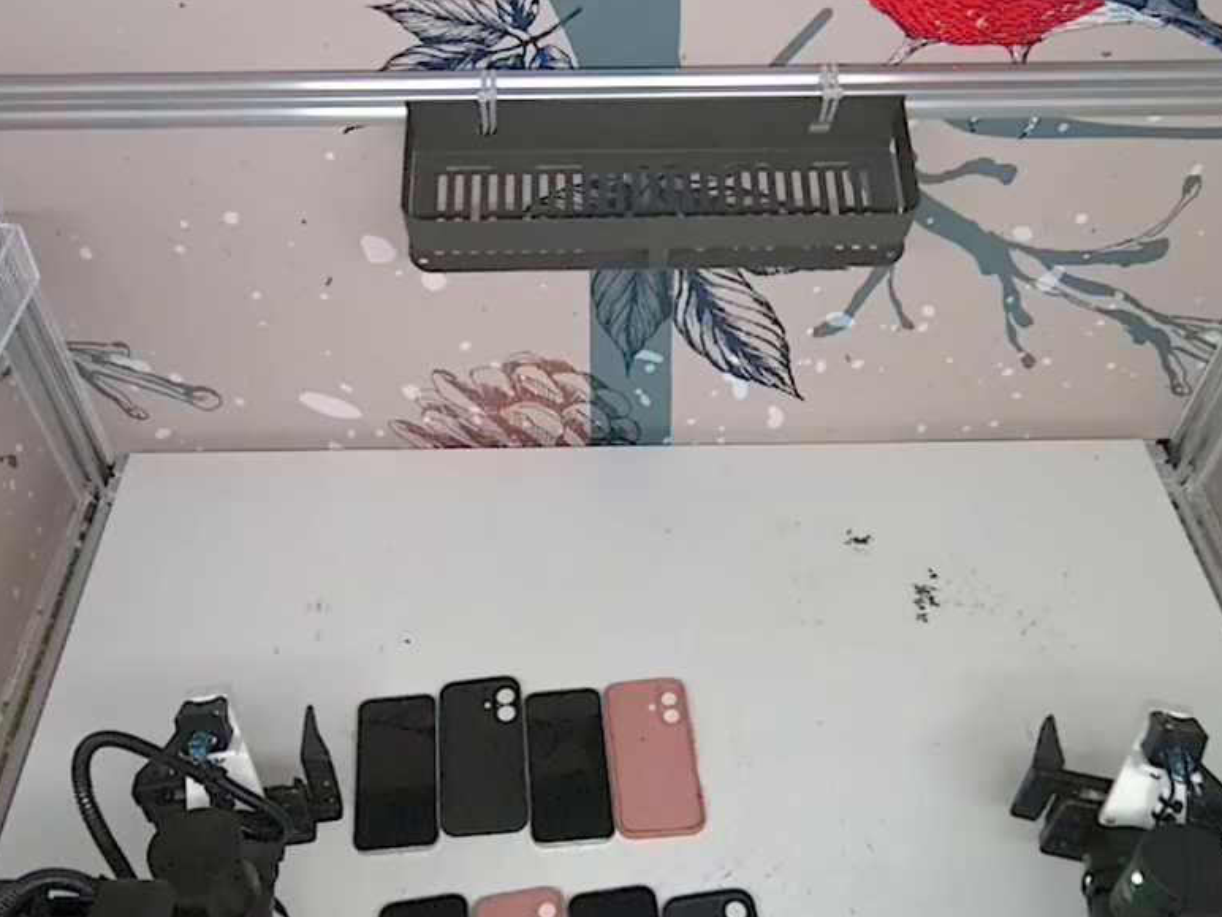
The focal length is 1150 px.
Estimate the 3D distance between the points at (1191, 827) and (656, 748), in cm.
43.3
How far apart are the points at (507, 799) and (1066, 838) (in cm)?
43.8
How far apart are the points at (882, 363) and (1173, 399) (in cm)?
32.4
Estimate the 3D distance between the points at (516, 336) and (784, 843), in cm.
57.3
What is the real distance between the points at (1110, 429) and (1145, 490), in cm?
7.9
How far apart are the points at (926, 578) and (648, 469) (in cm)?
31.9
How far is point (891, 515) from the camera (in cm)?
119.5
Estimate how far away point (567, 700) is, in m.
1.04
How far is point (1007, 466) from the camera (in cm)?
125.3
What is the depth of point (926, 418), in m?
1.28
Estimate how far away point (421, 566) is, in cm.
116.1
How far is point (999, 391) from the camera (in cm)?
125.4
